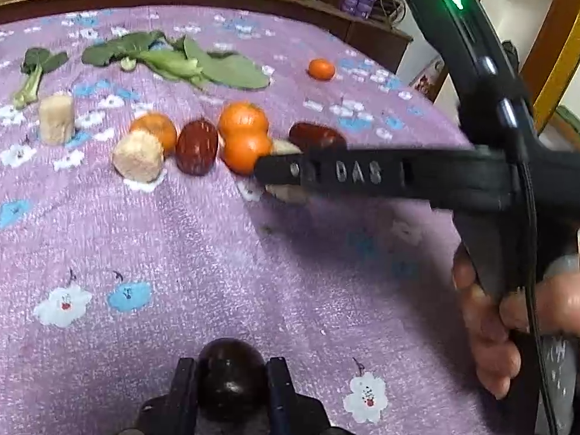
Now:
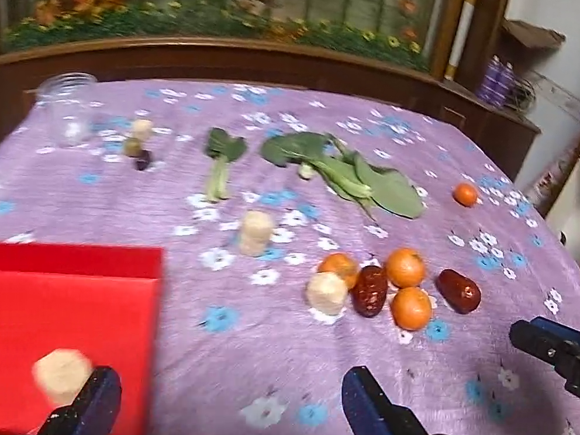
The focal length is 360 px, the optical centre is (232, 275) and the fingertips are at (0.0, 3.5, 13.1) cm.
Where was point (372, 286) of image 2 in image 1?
[194, 137]
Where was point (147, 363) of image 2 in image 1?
out of view
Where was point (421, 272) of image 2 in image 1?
[262, 122]
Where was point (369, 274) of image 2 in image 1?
[189, 127]
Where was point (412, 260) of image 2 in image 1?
[249, 111]
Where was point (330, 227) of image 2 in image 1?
[152, 103]
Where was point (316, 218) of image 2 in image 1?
[136, 99]
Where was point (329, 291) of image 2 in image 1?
[135, 148]
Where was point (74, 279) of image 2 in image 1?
out of view
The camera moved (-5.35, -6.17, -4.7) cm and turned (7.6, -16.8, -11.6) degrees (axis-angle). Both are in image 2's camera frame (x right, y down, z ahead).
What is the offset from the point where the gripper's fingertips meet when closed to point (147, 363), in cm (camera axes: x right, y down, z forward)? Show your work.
In image 1: out of view, so can't triangulate
Estimated depth ~ 19.2 cm
Right of the camera ~ -4.7 cm
Down from the camera ~ 4.9 cm
Offset = (right, down, depth) - fingertips = (-4.7, 4.9, 19.2) - (0.0, 3.5, 13.1) = (-4.7, 1.4, 6.1) cm
Would closing now pinch that exact spot? no
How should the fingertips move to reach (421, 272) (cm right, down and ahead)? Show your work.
In image 1: (262, 122)
Lens distortion: too large to triangulate
Estimated depth ~ 28.0 cm
Right of the camera ~ 16.3 cm
Down from the camera ~ -0.2 cm
Offset = (right, down, depth) - fingertips = (16.3, -0.2, 28.0) - (0.0, 3.5, 13.1) = (16.3, -3.7, 14.9) cm
Would closing now pinch that exact spot? no
